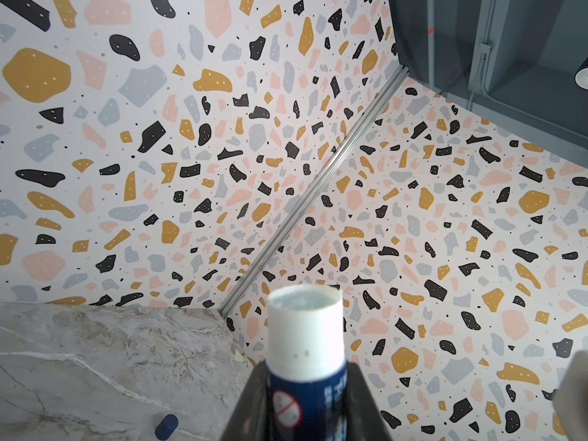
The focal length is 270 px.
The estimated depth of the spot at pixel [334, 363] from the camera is 7.4 centimeters.
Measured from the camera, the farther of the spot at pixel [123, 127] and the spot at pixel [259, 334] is the spot at pixel [259, 334].
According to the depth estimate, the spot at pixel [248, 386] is 7.6 centimeters from the camera.
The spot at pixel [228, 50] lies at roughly 50.0 centimeters from the camera.
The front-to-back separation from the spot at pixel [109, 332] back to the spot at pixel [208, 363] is 10.4 centimeters.
